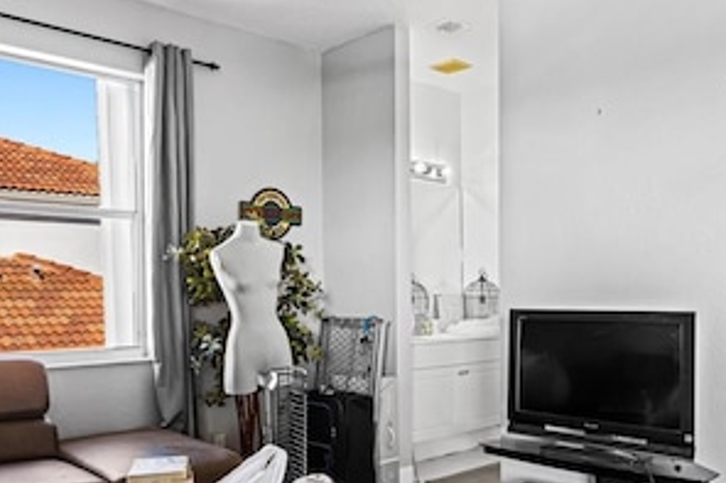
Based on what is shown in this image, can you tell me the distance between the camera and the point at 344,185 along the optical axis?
4.67m

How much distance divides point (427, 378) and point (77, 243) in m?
2.19

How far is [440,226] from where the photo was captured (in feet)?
18.4

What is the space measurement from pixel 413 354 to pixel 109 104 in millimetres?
2228

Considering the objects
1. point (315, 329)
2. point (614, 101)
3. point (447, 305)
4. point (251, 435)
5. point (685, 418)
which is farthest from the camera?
point (447, 305)

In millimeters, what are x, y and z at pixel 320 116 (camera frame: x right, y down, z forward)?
(-272, -809, 4885)

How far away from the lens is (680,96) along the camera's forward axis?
301 centimetres

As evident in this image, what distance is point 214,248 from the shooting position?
3661 millimetres

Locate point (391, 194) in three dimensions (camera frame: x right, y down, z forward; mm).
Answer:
(174, -266, 4345)

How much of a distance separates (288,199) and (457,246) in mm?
1656

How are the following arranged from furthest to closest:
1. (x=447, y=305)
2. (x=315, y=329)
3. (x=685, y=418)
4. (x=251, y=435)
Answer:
(x=447, y=305)
(x=315, y=329)
(x=251, y=435)
(x=685, y=418)

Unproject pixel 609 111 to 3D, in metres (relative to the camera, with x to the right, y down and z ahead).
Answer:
(1.11, -0.58, 3.26)

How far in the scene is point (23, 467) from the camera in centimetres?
305

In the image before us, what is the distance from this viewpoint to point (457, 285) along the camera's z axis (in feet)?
18.6

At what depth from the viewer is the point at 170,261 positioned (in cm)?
396

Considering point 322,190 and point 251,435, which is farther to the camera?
point 322,190

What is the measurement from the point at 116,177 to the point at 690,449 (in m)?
3.16

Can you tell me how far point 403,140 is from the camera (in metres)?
4.32

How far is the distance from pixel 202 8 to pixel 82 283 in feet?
5.38

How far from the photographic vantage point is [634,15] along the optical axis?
126 inches

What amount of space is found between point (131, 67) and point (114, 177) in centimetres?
60

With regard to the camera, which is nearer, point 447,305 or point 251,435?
point 251,435
